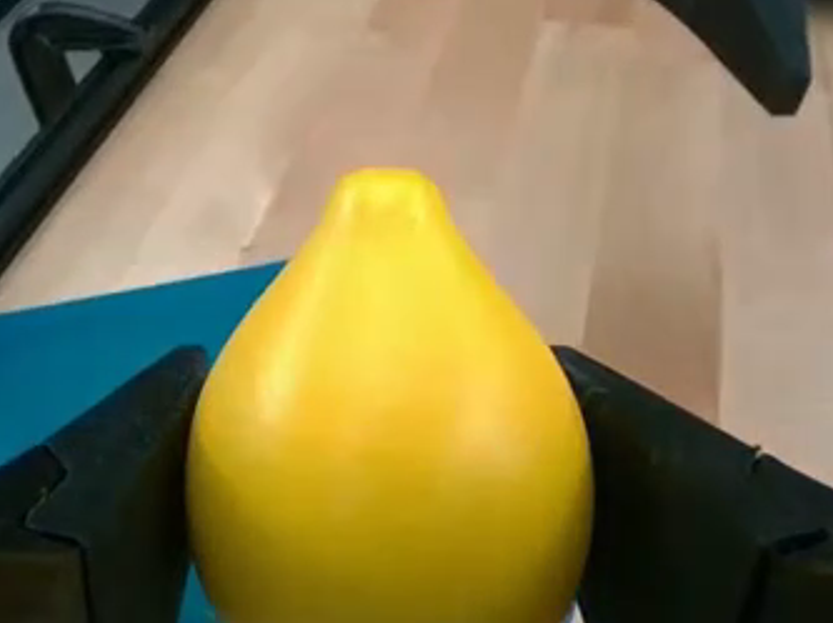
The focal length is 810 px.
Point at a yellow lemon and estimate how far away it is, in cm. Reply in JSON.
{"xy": [391, 451], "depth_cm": 6.6}
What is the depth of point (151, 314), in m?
0.255
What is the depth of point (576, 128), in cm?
38.1
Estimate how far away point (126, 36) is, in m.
0.423
